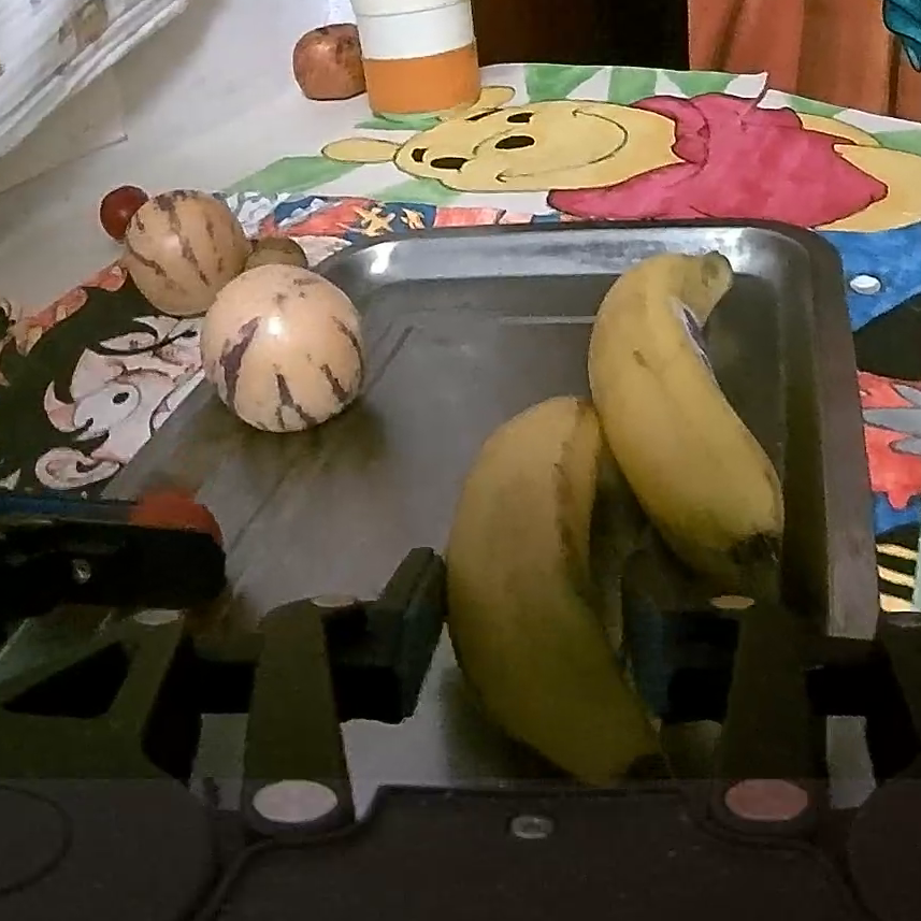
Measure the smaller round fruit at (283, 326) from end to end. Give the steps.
Physical size ≈ 4.9 cm
Opposite edges: (283, 265), (283, 431)
Size in pixels = 431 - 265 = 166 px
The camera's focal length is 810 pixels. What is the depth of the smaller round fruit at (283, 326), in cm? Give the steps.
Distance from the camera = focal length × physical size / size in pixels = 810 × 4.9 / 166 = 23.9 cm
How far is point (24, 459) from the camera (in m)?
0.245
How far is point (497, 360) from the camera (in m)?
0.268
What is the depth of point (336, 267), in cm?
32.3
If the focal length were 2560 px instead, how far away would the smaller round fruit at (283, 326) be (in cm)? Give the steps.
Distance from the camera = focal length × physical size / size in pixels = 2560 × 4.9 / 166 = 75.6 cm
